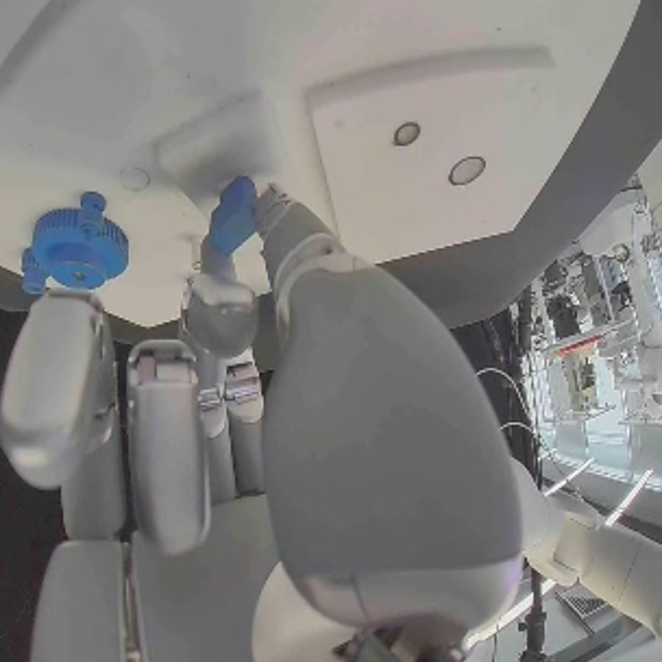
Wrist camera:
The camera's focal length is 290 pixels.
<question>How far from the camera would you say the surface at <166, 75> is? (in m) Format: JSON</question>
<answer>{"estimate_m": 0.077}</answer>
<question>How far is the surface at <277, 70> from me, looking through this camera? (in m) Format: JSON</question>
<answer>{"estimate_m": 0.091}</answer>
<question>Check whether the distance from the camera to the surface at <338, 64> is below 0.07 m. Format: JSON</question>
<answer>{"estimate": false}</answer>
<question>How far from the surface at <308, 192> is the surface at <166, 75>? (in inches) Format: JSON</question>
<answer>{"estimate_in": 3.6}</answer>
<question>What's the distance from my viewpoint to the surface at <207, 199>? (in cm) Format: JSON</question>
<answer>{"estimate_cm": 13.1}</answer>
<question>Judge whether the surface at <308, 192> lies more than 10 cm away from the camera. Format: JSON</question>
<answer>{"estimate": true}</answer>
